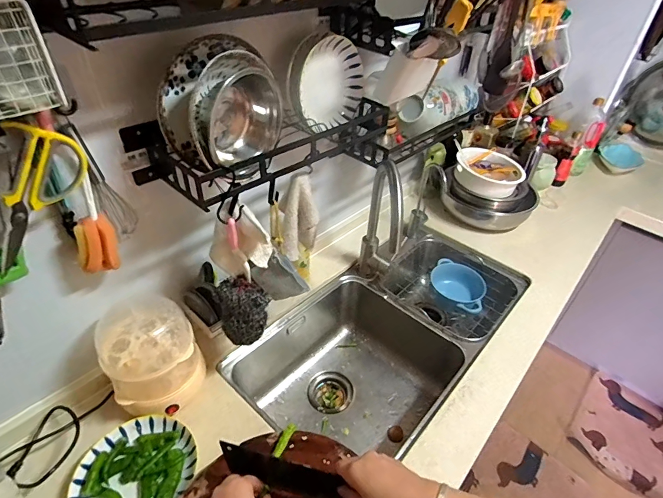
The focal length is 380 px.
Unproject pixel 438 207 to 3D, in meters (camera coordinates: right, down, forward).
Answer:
(0.362, -0.140, 1.275)

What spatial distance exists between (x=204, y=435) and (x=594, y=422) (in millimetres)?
1605

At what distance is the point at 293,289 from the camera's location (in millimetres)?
767

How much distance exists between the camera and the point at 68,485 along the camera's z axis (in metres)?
0.58

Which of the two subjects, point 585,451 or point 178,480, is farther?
point 585,451

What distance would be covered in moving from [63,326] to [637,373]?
6.602ft

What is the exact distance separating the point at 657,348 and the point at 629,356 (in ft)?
0.37

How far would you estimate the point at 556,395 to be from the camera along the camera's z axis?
161.4 cm

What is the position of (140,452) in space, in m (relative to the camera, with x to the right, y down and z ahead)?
(-0.299, 0.321, 0.622)

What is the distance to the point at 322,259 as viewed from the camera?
3.290ft

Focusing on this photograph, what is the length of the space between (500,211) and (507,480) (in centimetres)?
98.6

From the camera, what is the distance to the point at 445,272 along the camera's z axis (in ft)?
3.52

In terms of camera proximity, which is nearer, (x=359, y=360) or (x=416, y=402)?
(x=416, y=402)

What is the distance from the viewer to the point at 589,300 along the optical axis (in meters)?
1.58

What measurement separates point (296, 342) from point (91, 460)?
0.49 metres

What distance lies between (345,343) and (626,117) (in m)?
1.50

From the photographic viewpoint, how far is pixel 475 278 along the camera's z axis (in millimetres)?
1060

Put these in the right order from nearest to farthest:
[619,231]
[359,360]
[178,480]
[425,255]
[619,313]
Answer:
[178,480]
[359,360]
[425,255]
[619,231]
[619,313]

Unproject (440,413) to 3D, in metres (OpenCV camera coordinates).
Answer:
(0.203, 0.304, 0.701)

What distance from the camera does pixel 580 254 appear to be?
1235mm

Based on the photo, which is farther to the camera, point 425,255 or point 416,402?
point 425,255

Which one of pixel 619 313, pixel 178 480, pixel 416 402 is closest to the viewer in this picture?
pixel 178 480

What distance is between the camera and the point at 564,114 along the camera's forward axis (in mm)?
1445
